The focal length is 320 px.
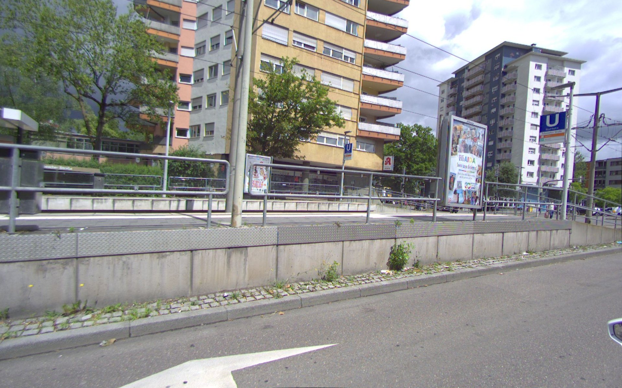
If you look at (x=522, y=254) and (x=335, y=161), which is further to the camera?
(x=335, y=161)

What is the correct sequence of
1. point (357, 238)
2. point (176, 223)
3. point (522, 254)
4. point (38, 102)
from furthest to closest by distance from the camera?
point (38, 102) → point (522, 254) → point (357, 238) → point (176, 223)

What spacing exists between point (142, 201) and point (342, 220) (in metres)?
8.83

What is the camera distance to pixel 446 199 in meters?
6.85

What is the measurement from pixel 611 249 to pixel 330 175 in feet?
91.8

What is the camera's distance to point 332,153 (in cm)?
3172

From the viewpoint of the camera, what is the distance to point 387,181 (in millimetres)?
45663

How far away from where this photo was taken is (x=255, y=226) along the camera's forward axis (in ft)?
14.9

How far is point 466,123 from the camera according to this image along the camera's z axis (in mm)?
7061

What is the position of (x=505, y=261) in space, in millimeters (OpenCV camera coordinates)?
(4237, 1382, 7019)

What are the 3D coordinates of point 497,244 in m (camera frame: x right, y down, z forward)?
(4.47, 1.13, 7.74)

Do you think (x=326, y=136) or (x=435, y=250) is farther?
(x=326, y=136)

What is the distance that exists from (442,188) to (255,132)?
17.8 m

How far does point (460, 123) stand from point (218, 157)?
531 centimetres

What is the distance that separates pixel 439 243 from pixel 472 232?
119 centimetres

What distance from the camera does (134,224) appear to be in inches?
167

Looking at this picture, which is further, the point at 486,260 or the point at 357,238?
the point at 486,260

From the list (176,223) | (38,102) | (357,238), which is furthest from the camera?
(38,102)

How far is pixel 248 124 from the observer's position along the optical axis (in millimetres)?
22866

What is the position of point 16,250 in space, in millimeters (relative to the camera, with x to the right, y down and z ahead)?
(-3008, 524, 3228)

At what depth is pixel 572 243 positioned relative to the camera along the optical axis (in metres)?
9.84

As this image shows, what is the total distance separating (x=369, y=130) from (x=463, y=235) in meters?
27.2

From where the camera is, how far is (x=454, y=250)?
6.87m
